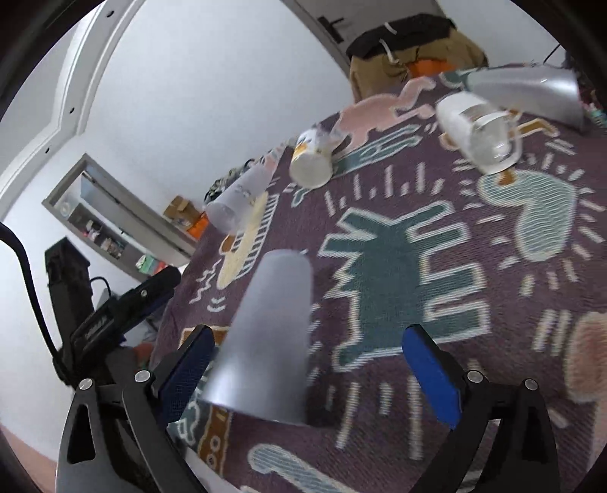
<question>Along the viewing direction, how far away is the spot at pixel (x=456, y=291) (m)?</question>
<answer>Depth: 0.147 m.</answer>
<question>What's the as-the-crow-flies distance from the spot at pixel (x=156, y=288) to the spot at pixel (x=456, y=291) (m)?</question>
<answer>Around 0.230 m.</answer>
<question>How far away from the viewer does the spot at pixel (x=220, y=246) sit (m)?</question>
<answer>Looks like 0.453 m.</answer>
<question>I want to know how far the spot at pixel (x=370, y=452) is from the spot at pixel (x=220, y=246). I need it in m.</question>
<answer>About 0.433 m, straight-line.</answer>
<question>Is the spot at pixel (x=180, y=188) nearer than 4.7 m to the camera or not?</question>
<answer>Yes</answer>
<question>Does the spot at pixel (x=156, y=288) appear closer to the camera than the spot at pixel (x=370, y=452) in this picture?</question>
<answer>No</answer>
